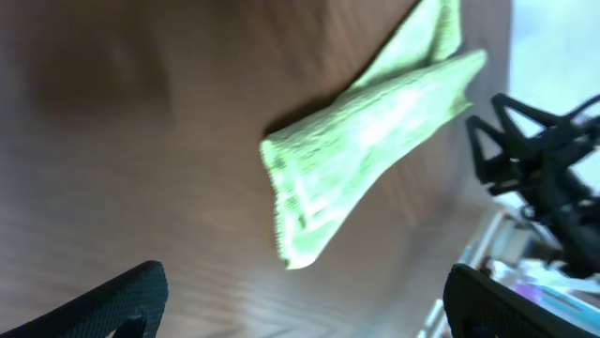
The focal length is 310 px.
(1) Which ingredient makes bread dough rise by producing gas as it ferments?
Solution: yeast
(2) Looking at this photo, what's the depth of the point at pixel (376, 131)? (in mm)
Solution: 253 mm
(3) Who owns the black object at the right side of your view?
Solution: I can't tell from the photo who owns it.
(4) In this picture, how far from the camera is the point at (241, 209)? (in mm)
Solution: 211 mm
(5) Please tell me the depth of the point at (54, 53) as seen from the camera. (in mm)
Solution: 115 mm
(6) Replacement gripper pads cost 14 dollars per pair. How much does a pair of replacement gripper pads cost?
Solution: 14 dollars
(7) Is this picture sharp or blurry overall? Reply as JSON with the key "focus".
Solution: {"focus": "blurry"}
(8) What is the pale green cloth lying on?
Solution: a brown wooden surface
